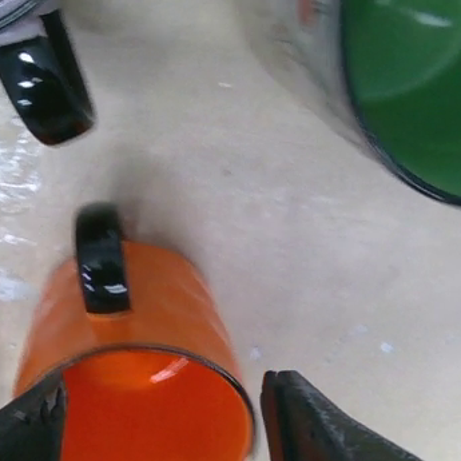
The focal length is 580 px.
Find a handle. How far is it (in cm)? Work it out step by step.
Pixel: (35, 60)
Edge pixels: (27, 39), (72, 138)
Apparent size = sqrt((72 - 27)**2 + (138 - 39)**2) = 109 px
Physical size ~ 2.7 cm
Depth = focal length * physical size / apparent size = 580 * 2.7 / 109 = 14.4 cm
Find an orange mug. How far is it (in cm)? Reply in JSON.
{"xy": [126, 330], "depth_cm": 18.0}
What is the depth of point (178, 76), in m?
0.219
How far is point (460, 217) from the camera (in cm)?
26.9
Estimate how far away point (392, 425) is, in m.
0.336
